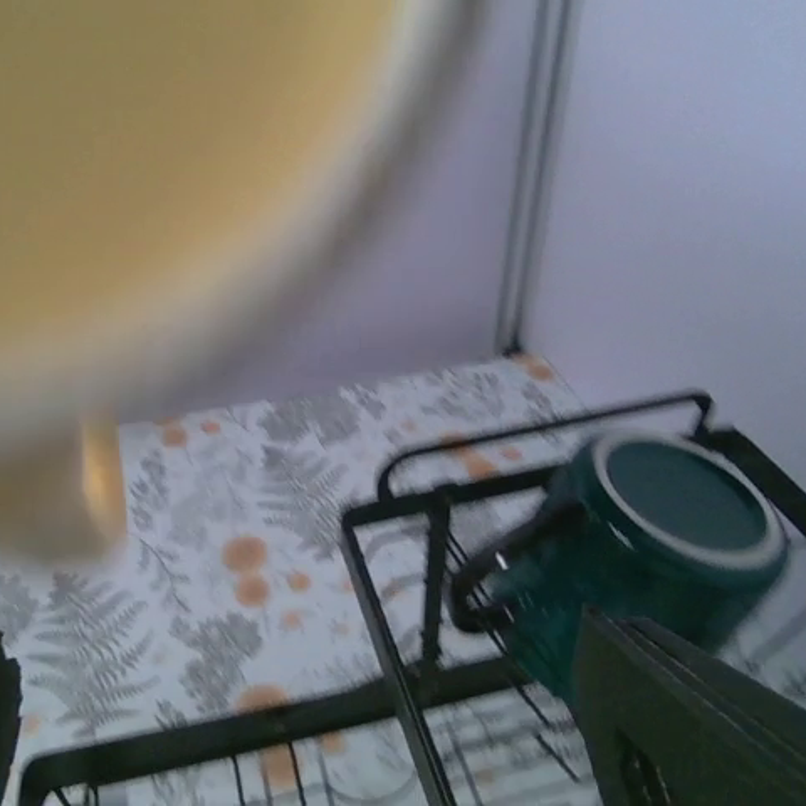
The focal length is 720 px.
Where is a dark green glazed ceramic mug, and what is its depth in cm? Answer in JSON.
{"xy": [652, 541], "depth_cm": 24.4}
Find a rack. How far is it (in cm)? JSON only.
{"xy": [410, 697], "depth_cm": 25.8}
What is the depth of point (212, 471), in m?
0.710
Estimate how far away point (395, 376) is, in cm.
87.4
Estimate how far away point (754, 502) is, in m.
0.269
